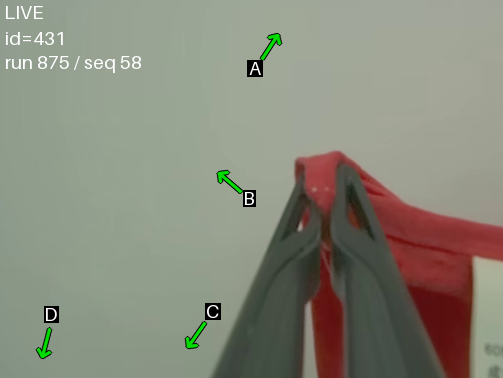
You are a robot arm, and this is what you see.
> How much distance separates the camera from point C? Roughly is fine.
12 in
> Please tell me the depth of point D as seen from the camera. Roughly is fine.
11 in
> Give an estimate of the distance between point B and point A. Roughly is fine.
4 in
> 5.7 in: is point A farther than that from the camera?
yep
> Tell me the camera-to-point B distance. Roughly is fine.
11 in
